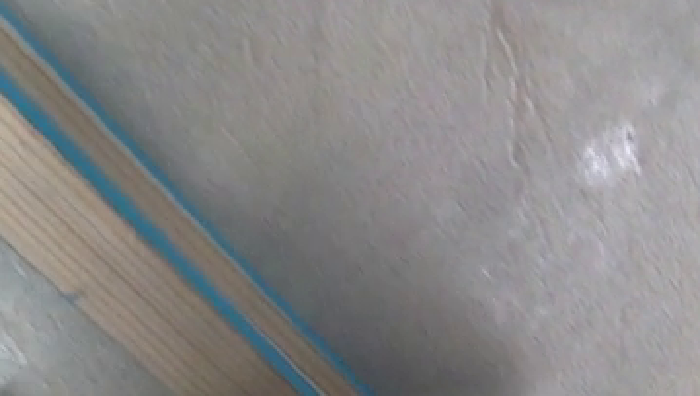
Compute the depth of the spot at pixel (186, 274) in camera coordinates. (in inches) 5.3 in.
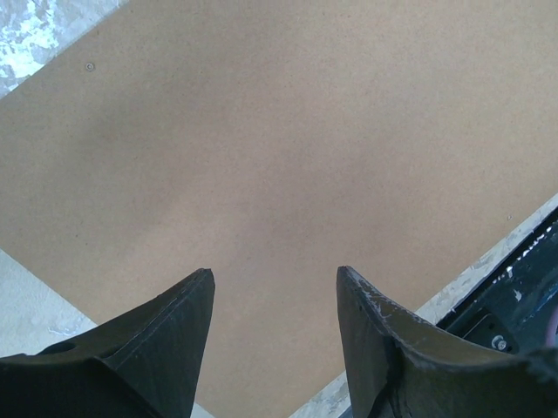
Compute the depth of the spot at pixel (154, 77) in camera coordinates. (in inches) 8.8 in.
